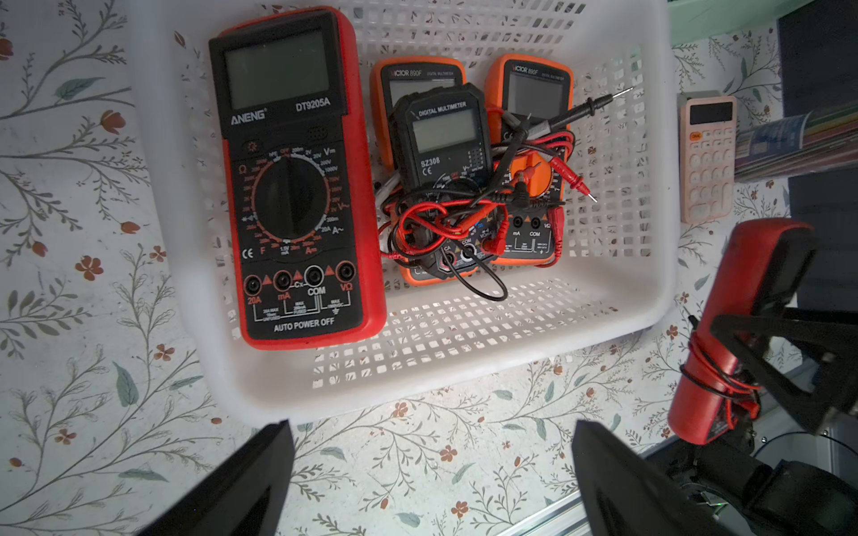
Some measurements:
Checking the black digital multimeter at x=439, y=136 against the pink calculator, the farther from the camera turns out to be the pink calculator.
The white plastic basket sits 299 millimeters from the camera.
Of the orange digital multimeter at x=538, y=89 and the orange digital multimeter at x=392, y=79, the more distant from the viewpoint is the orange digital multimeter at x=538, y=89.
